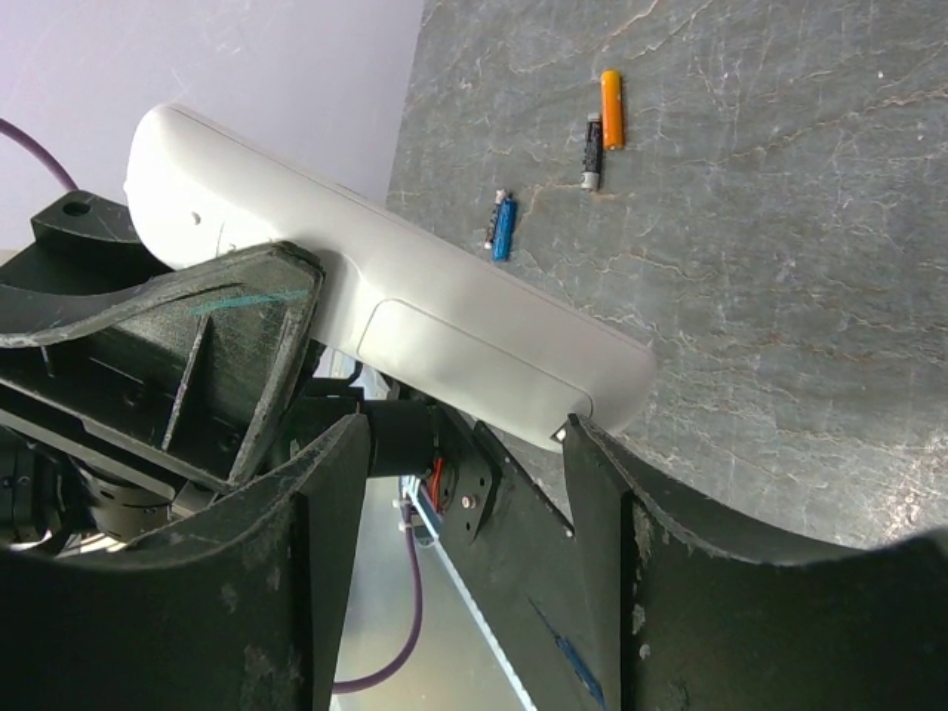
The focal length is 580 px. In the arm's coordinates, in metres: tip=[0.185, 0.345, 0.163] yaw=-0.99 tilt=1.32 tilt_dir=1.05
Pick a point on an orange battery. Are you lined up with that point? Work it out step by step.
Orange battery: at (613, 137)
Where the gripper would land if lowered vertically: (527, 427)
Gap right in the picture ≈ -0.080 m (as if seen from straight overhead; perspective puts the point's pixel right of the landing spot)
Gap up in the picture ≈ 0.159 m
Picture right, in the arm's axes = (cos(yaw), sin(yaw)) = (cos(-0.99), sin(-0.99)) = (0.549, -0.836)
Picture up, in the arm's axes = (-sin(yaw), cos(yaw)) = (0.836, 0.549)
Move = gap right × picture right + gap up × picture up = -0.080 × (0.549, -0.836) + 0.159 × (0.836, 0.549) = (0.089, 0.154) m
Goal = tip + move = (0.185, 0.345) + (0.089, 0.154) = (0.274, 0.499) m
Distance to move = √(0.089² + 0.154²) = 0.178 m
Lined up (within 0.02 m)? 0.178 ≥ 0.02, so no
